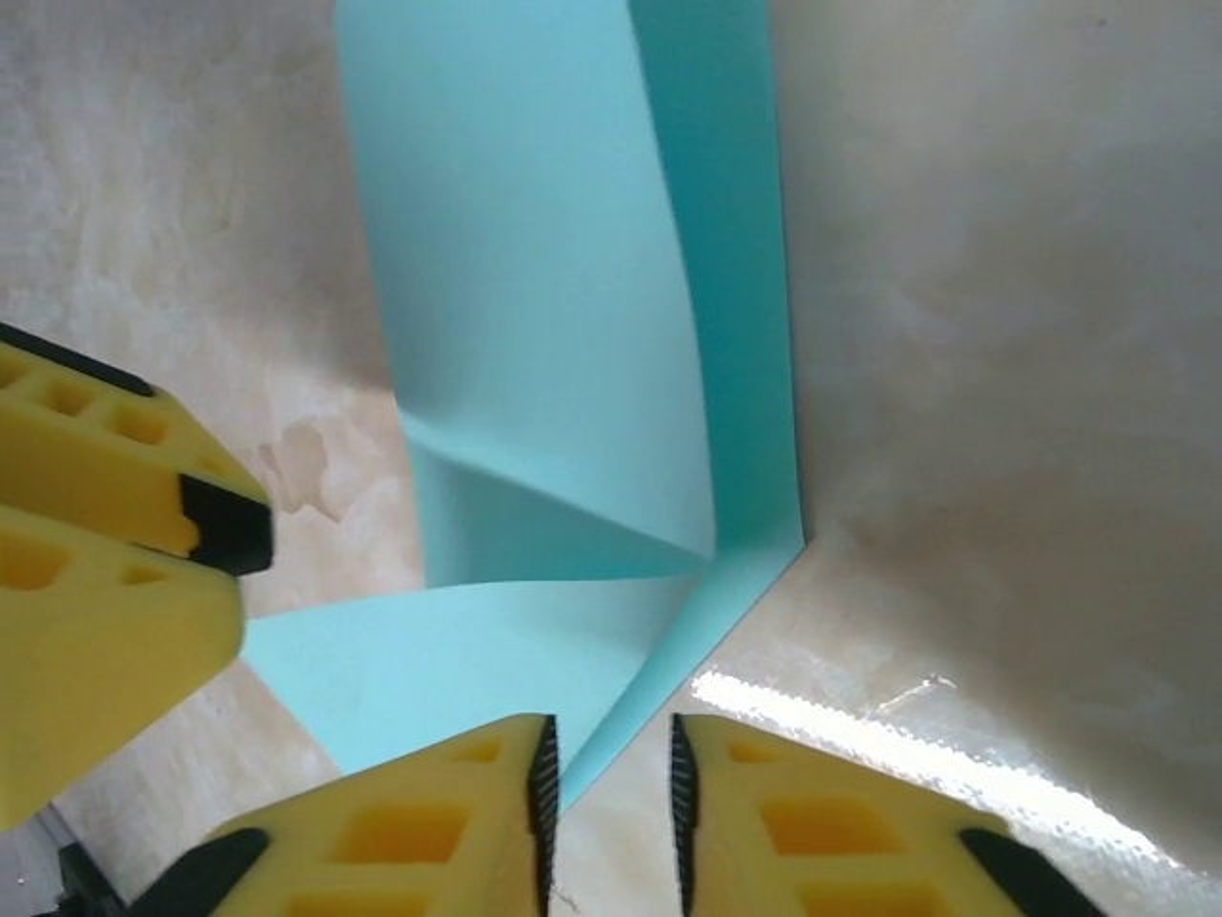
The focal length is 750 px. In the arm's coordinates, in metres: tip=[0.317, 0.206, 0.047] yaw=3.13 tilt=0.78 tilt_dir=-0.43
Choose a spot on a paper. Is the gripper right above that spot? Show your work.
Paper: at (566, 161)
Going straight down, the gripper lands at: (767, 659)
Gap right in the picture: about -0.041 m
Gap up in the picture: about 0.083 m
Picture right, in the arm's axes = (cos(yaw), sin(yaw)) = (cos(3.13), sin(3.13)) = (-1.000, 0.012)
Picture up, in the arm's axes = (-sin(yaw), cos(yaw)) = (-0.012, -1.000)
Move = gap right * picture right + gap up * picture up = -0.041 * (-1.000, 0.012) + 0.083 * (-0.012, -1.000) = (0.040, -0.083) m
New position = tip + move = (0.317, 0.206) + (0.040, -0.083) = (0.357, 0.123) m
Length of the move = sqrt(0.040^2 + (-0.083)^2) = 0.092 m
Lined up (within 0.02 m)? 0.092 >= 0.02, so no
